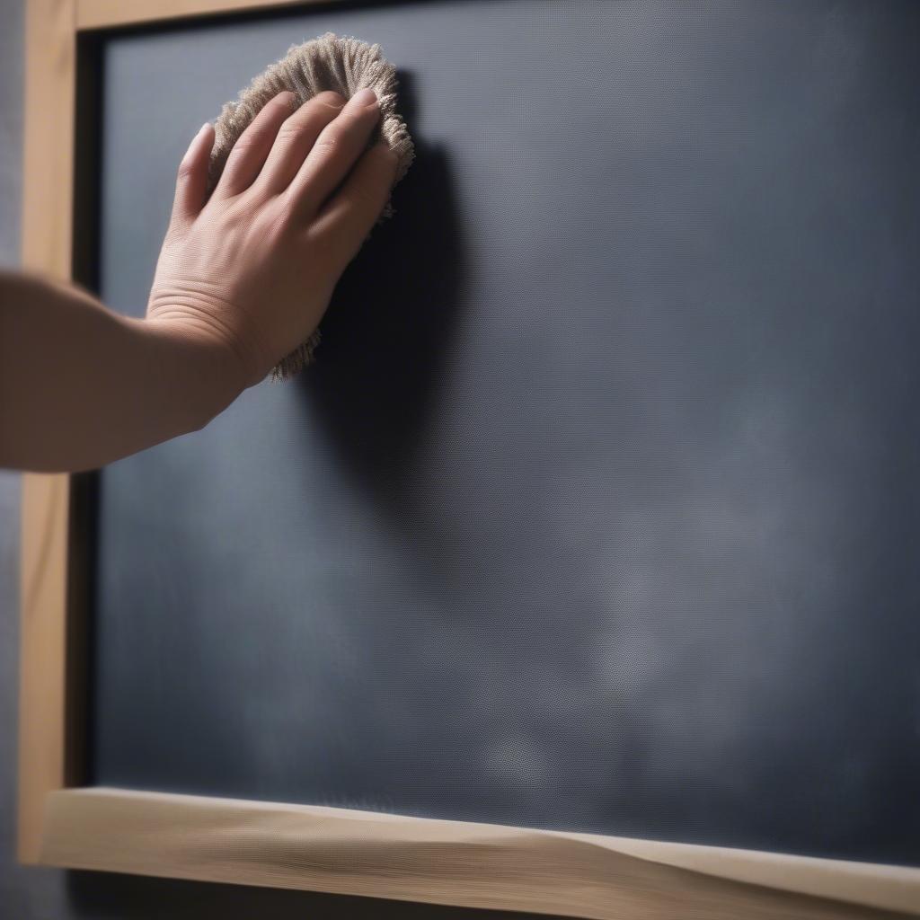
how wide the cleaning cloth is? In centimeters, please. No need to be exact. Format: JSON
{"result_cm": 11}

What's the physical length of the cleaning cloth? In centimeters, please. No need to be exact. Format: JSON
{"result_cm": 20}

